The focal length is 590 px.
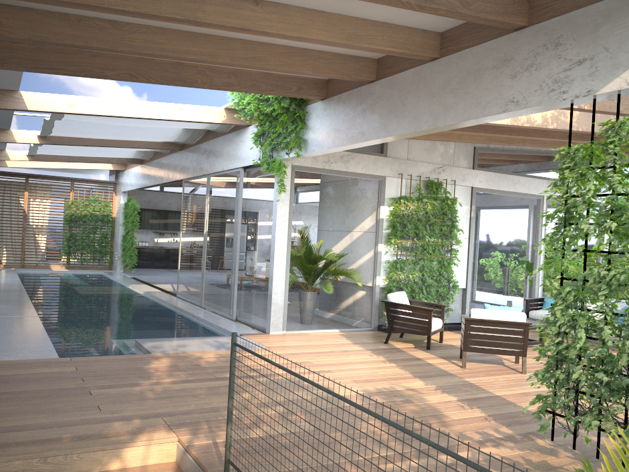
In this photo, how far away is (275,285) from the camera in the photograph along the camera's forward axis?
9199 millimetres

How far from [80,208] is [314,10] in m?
17.1

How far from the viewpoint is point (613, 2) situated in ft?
14.1

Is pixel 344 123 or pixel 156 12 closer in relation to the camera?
pixel 156 12

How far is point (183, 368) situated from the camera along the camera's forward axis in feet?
21.5

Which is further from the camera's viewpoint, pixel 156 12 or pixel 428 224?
pixel 428 224

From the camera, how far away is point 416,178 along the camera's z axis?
1046 cm

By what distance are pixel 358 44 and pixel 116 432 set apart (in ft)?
12.9

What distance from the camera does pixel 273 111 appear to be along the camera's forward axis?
916 centimetres

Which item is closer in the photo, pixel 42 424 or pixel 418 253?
pixel 42 424

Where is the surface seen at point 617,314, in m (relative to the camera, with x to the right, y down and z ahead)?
(2.18, 0.56, 4.25)

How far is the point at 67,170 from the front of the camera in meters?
20.2

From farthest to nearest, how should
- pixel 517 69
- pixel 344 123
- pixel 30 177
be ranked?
pixel 30 177, pixel 344 123, pixel 517 69

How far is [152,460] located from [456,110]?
13.3 feet

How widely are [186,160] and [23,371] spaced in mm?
8132

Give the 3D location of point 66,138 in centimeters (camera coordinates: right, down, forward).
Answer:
(-534, -209, 1281)

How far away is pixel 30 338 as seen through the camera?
784 cm

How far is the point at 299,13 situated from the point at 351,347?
484 cm

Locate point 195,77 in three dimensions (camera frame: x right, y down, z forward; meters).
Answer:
(-1.43, -1.91, 7.15)

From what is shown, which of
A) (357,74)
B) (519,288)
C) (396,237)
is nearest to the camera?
(357,74)

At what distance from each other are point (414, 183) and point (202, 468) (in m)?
7.45

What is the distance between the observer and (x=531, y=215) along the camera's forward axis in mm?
11945

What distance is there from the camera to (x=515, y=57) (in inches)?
200
